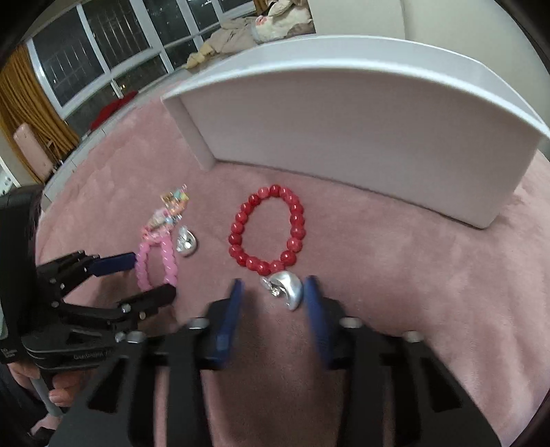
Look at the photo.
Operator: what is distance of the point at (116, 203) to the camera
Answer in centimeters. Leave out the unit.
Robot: 27.0
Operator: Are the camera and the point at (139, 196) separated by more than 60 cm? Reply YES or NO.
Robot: NO
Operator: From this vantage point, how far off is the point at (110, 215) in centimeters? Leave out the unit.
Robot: 25.8
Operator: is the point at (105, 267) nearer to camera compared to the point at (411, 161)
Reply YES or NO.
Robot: NO
